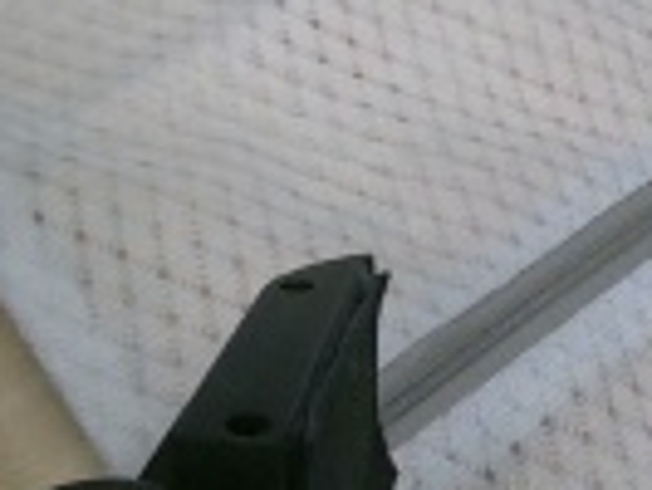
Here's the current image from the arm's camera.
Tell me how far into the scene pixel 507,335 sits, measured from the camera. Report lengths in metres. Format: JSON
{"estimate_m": 0.179}

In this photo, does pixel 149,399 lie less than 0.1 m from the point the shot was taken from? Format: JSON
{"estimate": false}

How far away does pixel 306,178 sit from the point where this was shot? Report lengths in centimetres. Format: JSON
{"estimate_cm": 19.7}

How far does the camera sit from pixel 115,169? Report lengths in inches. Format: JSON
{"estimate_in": 7.9}

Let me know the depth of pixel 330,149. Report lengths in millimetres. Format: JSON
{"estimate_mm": 201}

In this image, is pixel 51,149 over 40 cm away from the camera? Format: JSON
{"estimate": false}

